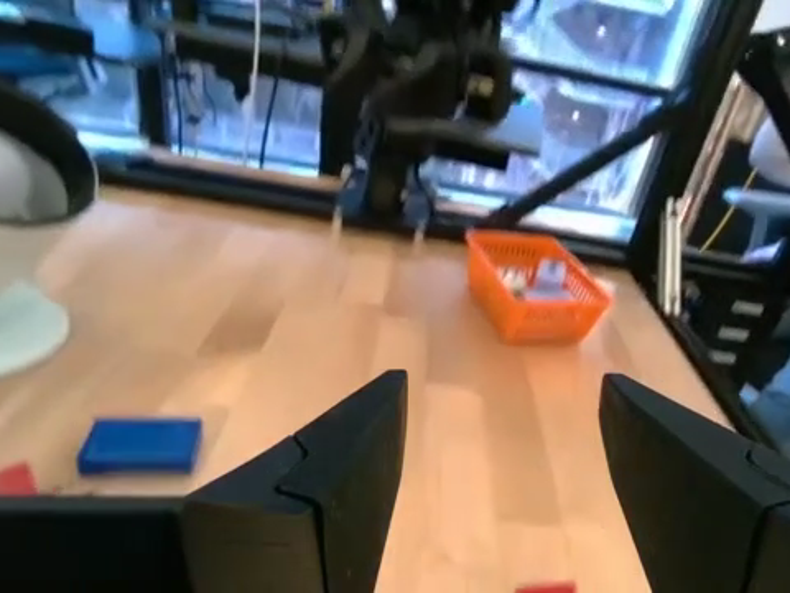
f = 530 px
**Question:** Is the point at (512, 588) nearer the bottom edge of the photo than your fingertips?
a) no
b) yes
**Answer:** b

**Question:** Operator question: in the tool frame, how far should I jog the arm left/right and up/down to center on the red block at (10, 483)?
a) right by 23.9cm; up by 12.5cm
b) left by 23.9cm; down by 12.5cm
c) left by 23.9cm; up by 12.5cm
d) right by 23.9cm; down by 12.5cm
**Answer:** b

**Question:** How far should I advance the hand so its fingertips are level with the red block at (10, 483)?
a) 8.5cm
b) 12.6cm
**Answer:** b

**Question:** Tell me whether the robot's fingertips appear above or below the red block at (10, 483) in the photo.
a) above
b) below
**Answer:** a

